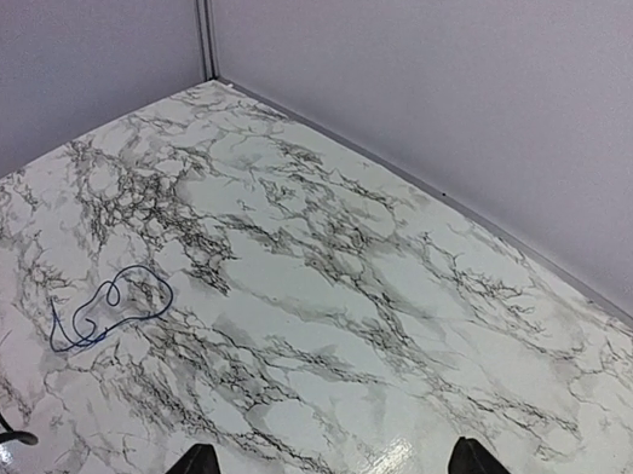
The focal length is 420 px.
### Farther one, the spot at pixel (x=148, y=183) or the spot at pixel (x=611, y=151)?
The spot at pixel (x=148, y=183).

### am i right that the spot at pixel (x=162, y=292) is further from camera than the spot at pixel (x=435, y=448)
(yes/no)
Yes.

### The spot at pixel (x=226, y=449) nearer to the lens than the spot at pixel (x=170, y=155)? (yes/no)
Yes.

